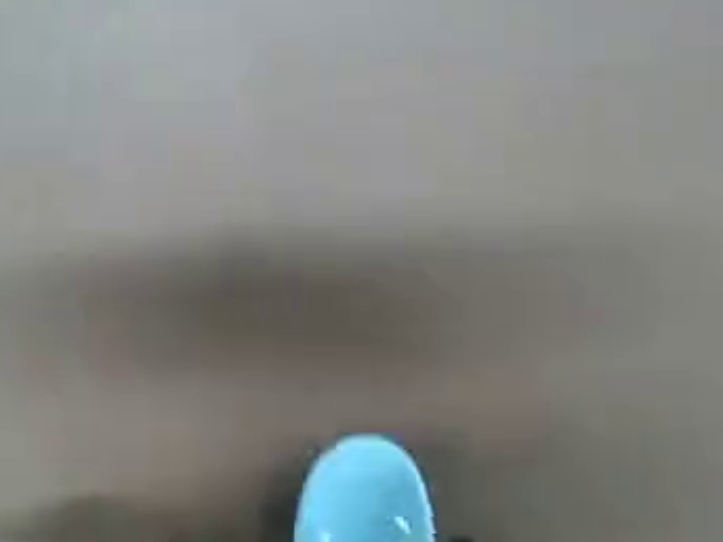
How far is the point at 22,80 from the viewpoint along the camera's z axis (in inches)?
6.72

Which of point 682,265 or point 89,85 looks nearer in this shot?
point 89,85

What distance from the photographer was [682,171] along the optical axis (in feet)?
0.623

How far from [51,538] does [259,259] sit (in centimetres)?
8.5

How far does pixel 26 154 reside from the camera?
6.81 inches

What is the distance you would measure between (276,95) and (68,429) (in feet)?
0.297

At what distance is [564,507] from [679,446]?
0.101 ft

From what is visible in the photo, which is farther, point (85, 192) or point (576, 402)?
point (576, 402)

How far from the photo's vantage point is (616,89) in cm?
18.5

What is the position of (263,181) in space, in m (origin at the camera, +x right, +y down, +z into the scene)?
(-0.022, -0.020, 0.180)

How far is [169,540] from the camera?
19.0 centimetres

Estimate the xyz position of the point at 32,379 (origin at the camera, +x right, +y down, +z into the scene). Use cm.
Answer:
(-7.6, 2.5, 18.1)

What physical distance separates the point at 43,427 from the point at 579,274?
129mm

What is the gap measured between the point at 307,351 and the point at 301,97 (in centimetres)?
5.7

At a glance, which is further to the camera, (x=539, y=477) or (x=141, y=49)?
(x=539, y=477)

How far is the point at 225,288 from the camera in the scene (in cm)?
18.3

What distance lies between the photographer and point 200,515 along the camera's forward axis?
190 millimetres

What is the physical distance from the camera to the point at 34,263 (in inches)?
6.96

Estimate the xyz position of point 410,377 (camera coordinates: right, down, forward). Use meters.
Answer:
(0.011, 0.025, 0.191)

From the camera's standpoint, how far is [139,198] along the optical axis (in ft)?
0.582

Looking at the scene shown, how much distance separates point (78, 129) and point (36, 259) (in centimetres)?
3.1
